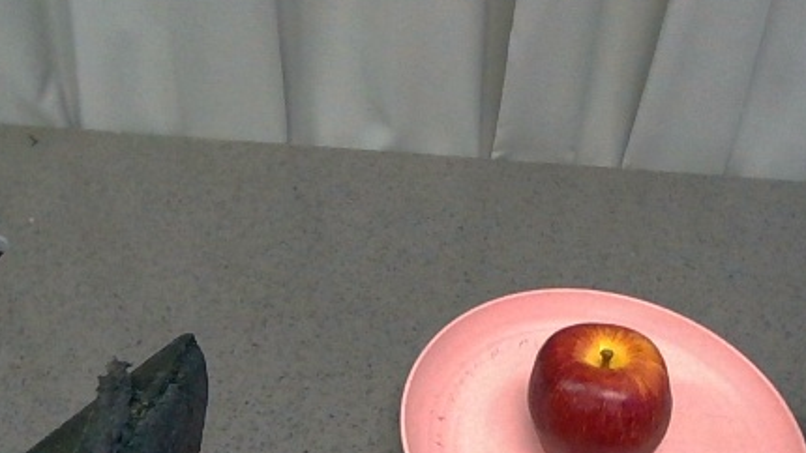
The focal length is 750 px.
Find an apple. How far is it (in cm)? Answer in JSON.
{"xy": [598, 397], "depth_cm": 37.9}
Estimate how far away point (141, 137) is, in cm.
73.7
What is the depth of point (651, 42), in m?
0.66
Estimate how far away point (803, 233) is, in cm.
65.4
